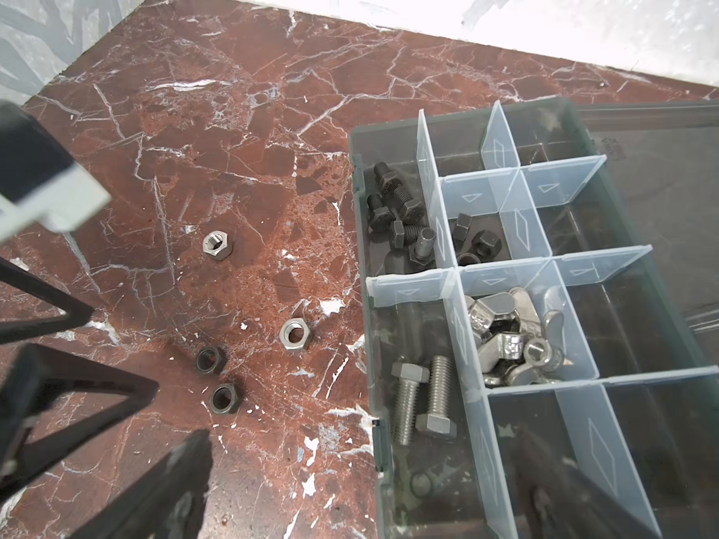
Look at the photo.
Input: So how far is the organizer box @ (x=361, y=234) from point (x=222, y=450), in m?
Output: 0.183
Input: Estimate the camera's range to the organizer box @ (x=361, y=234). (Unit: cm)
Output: 23.2
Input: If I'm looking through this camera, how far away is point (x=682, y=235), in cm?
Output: 25.8
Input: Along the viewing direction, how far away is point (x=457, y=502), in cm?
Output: 19.9
